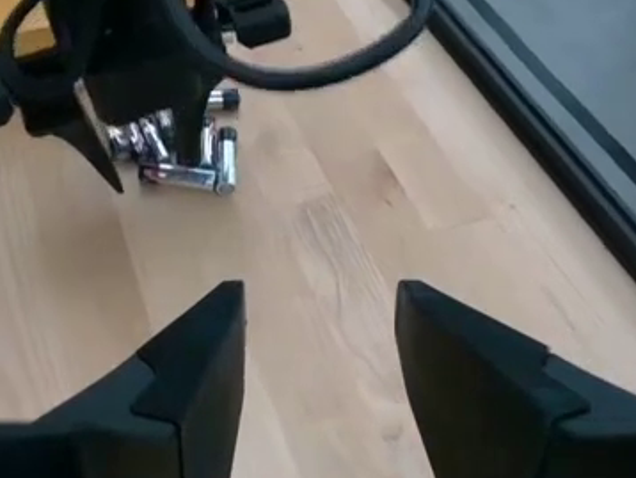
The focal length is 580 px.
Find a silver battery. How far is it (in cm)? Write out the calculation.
Pixel: (157, 173)
Edge pixels: (139, 171), (216, 181)
Apparent span = sqrt((216 - 139)^2 + (181 - 171)^2) = 78 px
Actual span: about 4.9 cm
Distance from the camera = focal length * actual span / apparent span = 580 * 4.9 / 78 = 36.4 cm
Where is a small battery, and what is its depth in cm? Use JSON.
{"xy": [208, 153], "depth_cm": 36.8}
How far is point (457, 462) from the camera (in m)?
0.079
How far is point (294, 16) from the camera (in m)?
0.471
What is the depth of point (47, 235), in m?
0.329
